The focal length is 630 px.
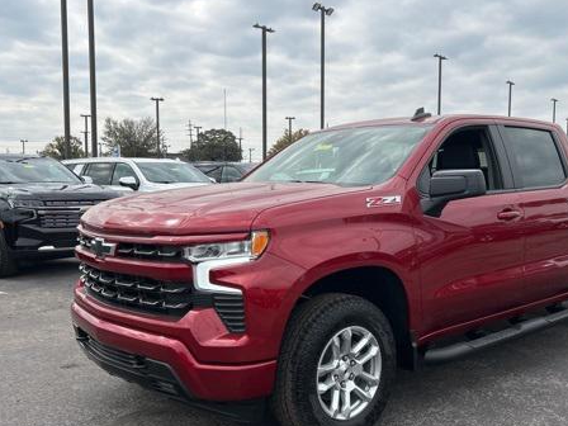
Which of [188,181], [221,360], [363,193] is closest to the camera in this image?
[221,360]

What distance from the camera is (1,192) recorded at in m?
8.79

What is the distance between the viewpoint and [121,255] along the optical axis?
10.9 feet

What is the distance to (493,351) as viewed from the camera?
16.3 ft

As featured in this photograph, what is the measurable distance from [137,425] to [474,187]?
2.39m

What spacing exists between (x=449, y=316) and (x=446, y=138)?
1.16m

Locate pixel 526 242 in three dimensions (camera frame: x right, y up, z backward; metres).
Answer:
(1.69, -0.21, -4.31)

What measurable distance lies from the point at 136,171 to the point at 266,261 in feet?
31.0

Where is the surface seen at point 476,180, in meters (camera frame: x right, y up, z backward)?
(1.11, 0.19, -3.61)

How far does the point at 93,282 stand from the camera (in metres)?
3.68

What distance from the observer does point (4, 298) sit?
7.45 m

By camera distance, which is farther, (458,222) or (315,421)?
(458,222)

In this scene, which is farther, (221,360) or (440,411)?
(440,411)

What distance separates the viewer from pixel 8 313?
6.65 meters

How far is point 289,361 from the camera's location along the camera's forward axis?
307 centimetres

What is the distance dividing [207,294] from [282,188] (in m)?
1.00

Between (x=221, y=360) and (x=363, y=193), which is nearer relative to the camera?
(x=221, y=360)

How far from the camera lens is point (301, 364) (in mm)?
3065

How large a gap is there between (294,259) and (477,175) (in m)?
1.29

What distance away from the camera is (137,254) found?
3.23 meters

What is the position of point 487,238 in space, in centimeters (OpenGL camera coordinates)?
(131, -17, -400)

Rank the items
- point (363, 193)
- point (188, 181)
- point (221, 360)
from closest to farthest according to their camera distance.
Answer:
point (221, 360), point (363, 193), point (188, 181)

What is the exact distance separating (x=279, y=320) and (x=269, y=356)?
183mm
